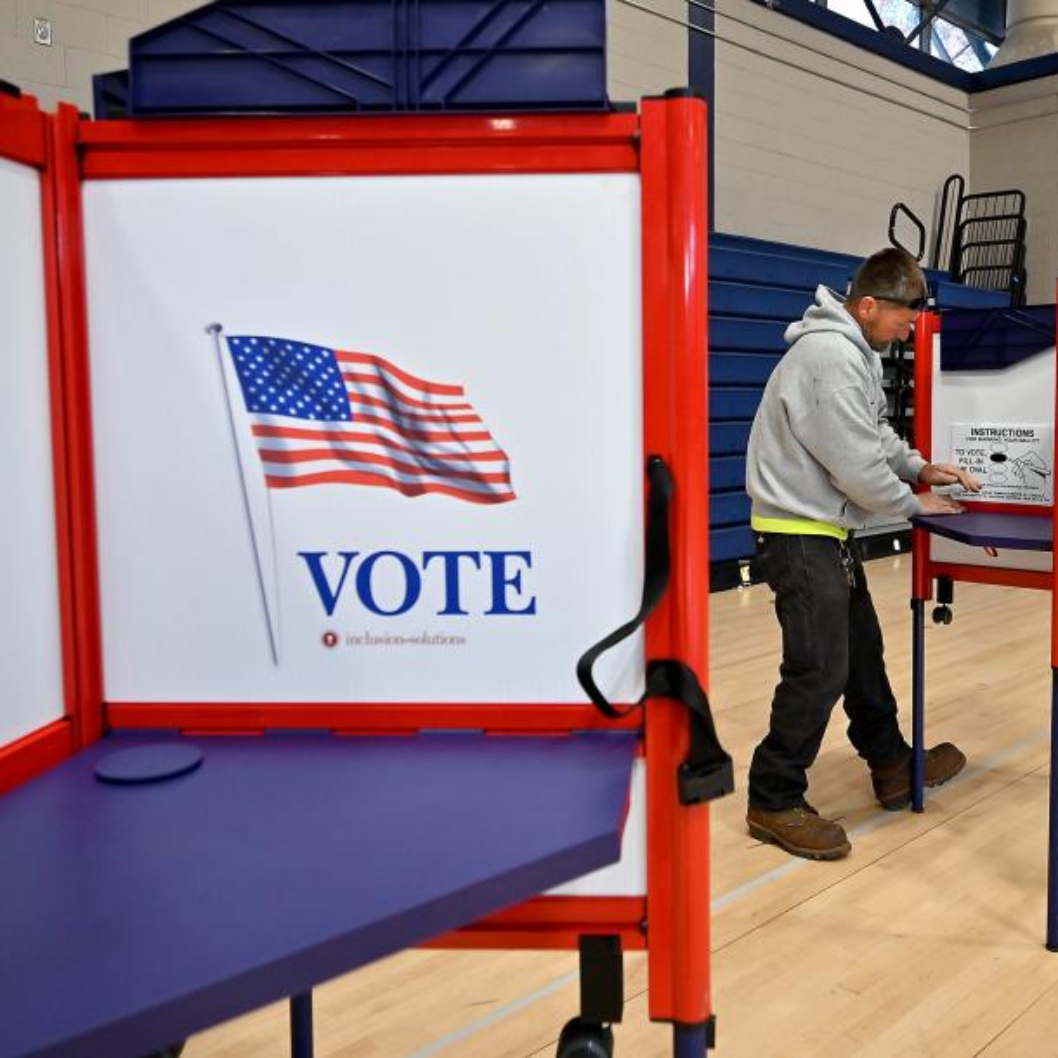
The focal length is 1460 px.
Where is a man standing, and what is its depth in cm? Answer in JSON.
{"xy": [814, 557], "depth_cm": 375.5}
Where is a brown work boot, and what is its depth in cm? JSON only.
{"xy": [800, 833], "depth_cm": 376.2}
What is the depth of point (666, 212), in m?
1.788
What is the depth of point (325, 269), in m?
1.827
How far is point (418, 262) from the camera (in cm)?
182.3
